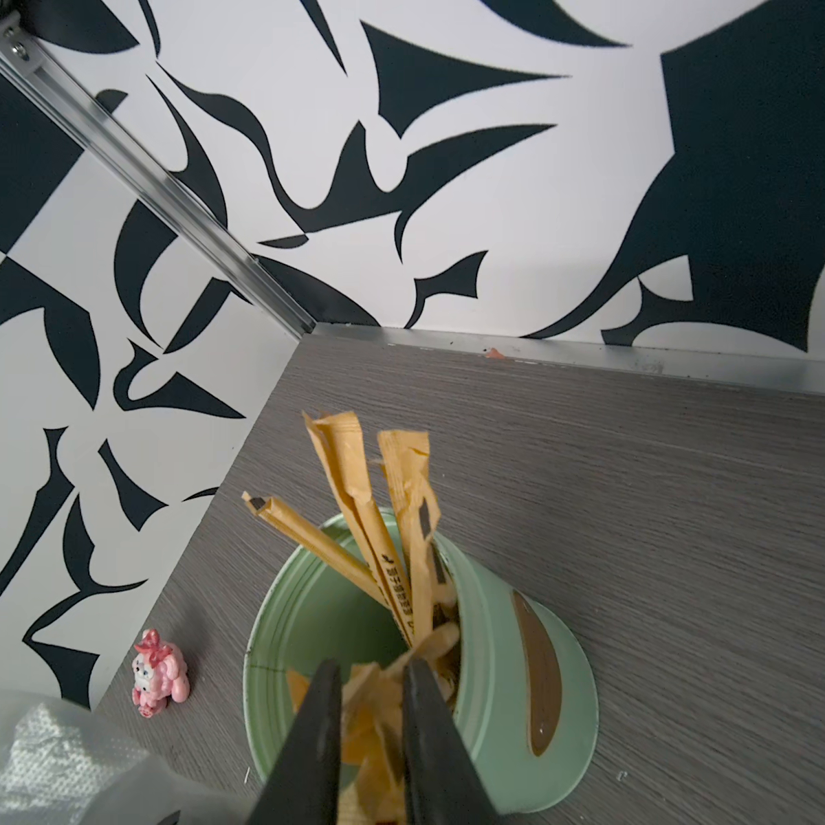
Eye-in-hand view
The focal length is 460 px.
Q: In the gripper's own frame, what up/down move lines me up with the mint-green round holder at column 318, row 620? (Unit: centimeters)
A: down by 9.5
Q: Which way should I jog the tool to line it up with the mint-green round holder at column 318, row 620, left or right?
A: left
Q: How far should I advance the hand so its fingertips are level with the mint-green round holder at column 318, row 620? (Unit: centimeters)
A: 9.7
